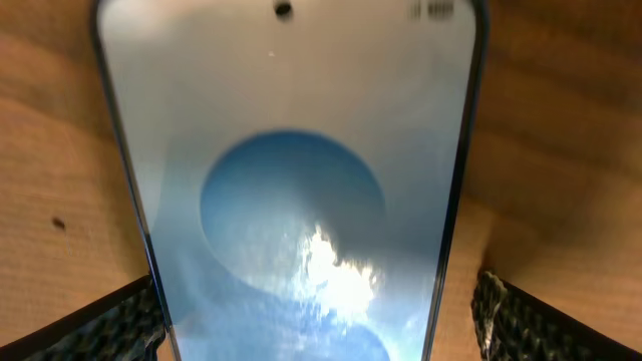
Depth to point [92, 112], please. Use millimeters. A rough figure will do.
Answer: 74
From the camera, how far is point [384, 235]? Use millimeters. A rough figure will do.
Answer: 80
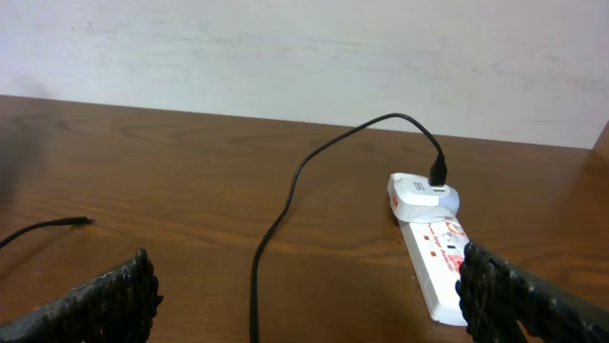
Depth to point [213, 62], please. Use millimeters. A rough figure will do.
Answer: 568
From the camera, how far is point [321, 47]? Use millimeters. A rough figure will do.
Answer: 547
